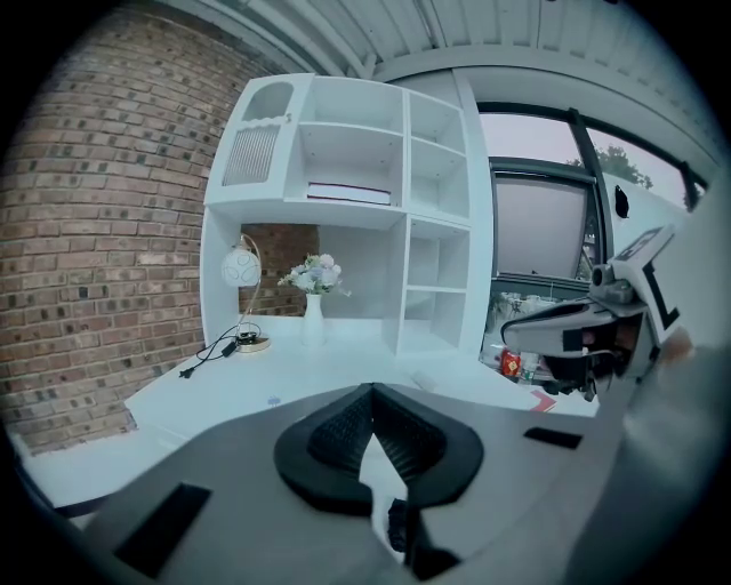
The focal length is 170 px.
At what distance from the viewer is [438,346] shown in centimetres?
66.9

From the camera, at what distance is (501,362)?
1.002 m

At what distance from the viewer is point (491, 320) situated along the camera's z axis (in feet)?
3.427

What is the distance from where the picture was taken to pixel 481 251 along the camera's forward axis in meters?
0.725

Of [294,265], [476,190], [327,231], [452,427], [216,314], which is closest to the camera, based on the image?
[452,427]

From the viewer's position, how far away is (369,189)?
50.6cm

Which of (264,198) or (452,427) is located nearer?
(452,427)

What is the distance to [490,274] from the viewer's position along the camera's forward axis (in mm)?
743

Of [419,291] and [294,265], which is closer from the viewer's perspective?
[419,291]

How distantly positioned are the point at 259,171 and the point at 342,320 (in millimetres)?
659

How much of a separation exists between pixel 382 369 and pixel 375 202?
1.725 ft

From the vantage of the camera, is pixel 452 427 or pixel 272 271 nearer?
pixel 452 427

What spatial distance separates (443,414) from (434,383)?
37.4 centimetres

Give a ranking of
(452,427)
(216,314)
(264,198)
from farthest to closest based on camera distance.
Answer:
1. (216,314)
2. (264,198)
3. (452,427)

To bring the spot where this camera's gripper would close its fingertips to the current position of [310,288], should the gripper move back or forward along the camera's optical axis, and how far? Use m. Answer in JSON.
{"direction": "forward", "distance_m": 0.465}

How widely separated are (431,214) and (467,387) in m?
0.557

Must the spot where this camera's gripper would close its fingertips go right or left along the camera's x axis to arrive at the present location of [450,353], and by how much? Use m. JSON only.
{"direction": "right", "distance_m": 0.309}

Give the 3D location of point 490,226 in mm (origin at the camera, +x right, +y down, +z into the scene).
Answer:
(597, -341, 714)

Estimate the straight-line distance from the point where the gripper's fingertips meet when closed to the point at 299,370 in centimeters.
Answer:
43.3

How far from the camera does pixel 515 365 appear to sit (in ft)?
2.977

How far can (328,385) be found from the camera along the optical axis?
399 millimetres

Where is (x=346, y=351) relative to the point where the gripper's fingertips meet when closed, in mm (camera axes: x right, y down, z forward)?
(-90, 150, 501)

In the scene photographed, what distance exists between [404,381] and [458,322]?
36.2 centimetres

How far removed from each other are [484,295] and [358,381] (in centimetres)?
71.5

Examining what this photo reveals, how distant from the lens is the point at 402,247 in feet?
1.889

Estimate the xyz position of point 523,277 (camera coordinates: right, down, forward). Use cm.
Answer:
(96.9, -11.9, 86.6)

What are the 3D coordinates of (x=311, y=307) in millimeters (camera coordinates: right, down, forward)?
(-214, 45, 619)
